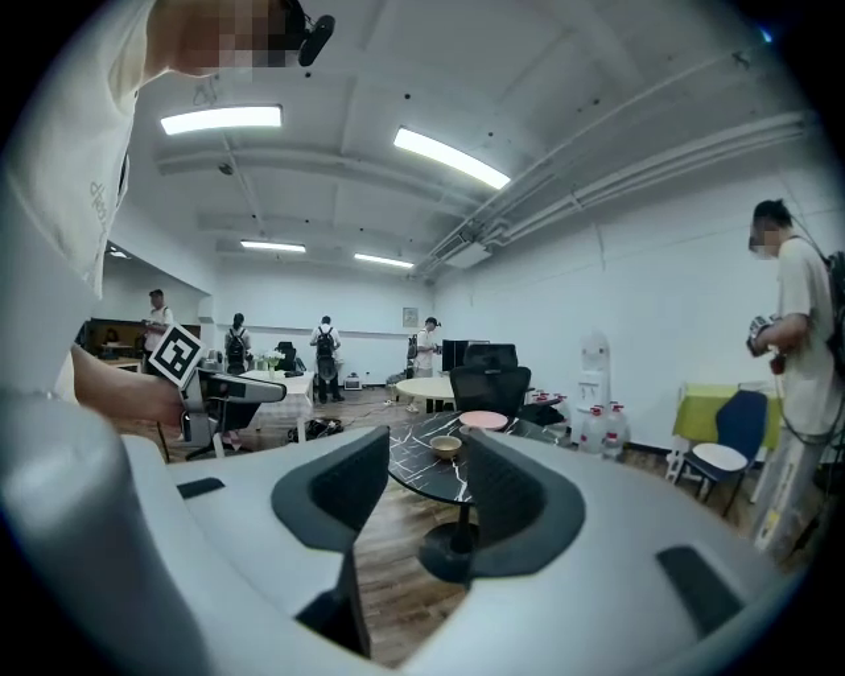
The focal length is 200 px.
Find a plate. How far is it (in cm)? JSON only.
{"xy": [482, 420], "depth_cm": 99.8}
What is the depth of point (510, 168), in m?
2.017
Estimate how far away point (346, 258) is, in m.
4.364
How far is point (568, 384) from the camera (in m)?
2.168
